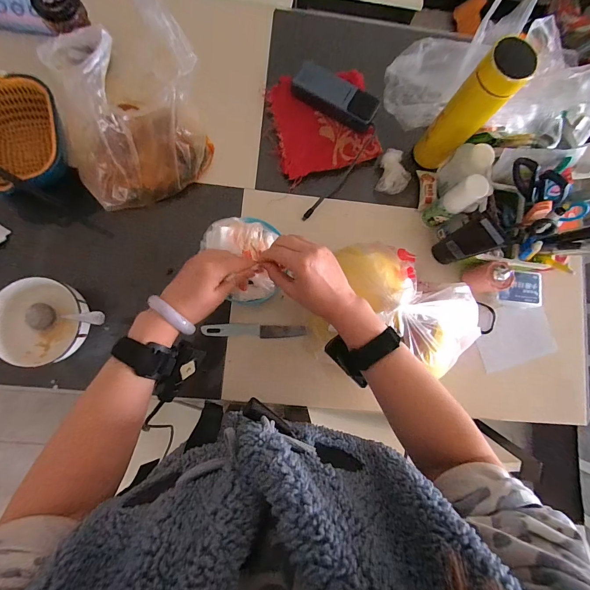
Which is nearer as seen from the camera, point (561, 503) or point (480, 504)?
point (480, 504)

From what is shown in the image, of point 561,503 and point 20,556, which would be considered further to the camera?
point 561,503

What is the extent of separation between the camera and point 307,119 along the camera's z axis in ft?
1.967

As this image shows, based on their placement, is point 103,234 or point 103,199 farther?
point 103,234

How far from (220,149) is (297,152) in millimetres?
141

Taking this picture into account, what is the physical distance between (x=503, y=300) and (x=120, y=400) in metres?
0.610

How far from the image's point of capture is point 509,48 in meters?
0.410

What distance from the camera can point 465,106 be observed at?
0.472m

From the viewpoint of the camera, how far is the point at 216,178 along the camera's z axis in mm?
594

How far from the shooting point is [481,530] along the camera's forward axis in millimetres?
217

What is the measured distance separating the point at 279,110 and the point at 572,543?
26.21 inches

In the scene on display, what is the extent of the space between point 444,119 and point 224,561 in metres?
0.605

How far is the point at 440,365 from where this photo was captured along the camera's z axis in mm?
456

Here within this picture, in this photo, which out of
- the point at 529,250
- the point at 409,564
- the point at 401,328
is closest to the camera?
the point at 409,564

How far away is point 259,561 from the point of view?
215 mm

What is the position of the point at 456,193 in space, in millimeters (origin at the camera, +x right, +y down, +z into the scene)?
(246, -155, 497)

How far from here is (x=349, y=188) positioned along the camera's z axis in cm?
64.6

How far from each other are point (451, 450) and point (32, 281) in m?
0.583

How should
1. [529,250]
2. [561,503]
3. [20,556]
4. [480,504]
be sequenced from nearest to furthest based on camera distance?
[20,556]
[480,504]
[529,250]
[561,503]

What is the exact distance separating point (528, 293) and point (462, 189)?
9.58 inches

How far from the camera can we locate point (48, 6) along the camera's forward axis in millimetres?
466

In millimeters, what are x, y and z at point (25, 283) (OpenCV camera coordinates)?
(-392, -16, 473)

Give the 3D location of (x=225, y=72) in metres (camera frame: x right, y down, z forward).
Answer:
(-0.121, -0.388, 0.567)
